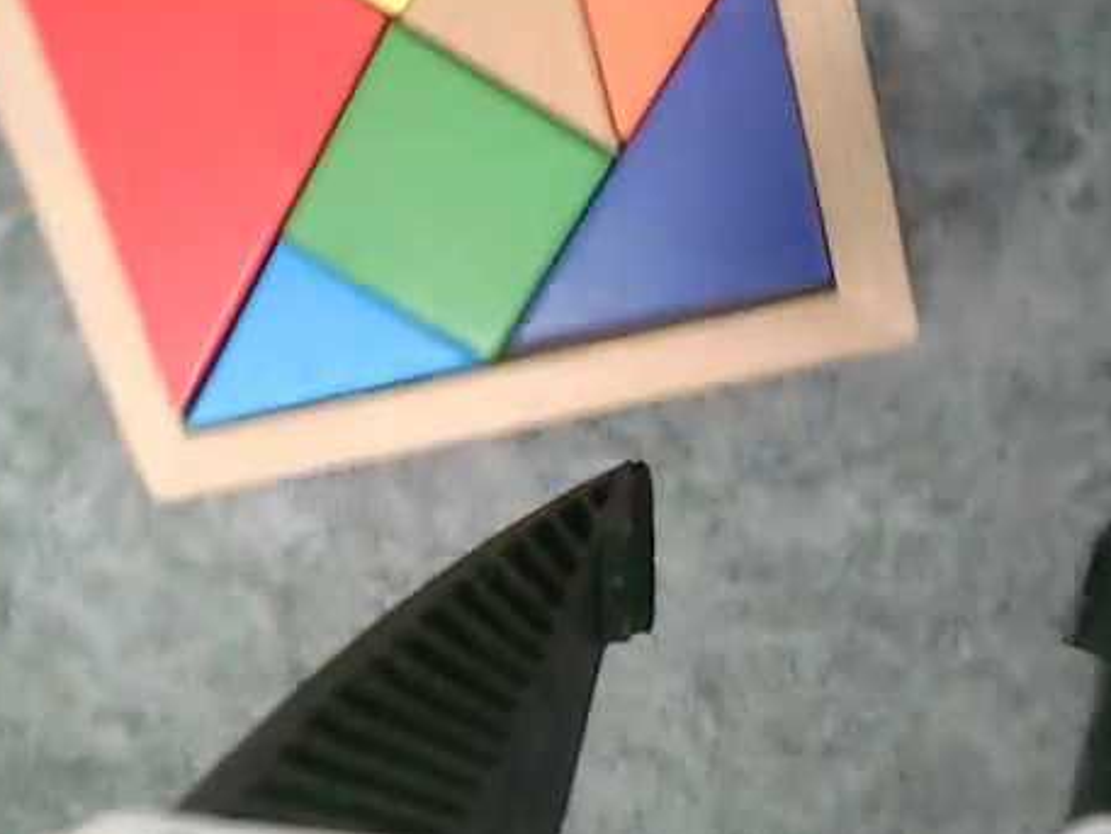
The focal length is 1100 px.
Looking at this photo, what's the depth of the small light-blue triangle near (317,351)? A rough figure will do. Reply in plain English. The small light-blue triangle near (317,351) is at a depth of 0.18 meters.
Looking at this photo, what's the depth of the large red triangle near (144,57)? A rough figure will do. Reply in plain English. The large red triangle near (144,57) is at a depth of 0.17 meters.
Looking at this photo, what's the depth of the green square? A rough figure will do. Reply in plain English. The green square is at a depth of 0.17 meters.
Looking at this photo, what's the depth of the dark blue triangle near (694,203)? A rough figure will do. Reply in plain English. The dark blue triangle near (694,203) is at a depth of 0.17 meters.
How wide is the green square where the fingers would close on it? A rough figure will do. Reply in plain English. The true width of the green square is 0.04 meters.
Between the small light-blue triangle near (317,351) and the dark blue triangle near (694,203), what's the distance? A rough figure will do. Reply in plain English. The dark blue triangle near (694,203) lies at a distance from the small light-blue triangle near (317,351) of about 0.07 meters.
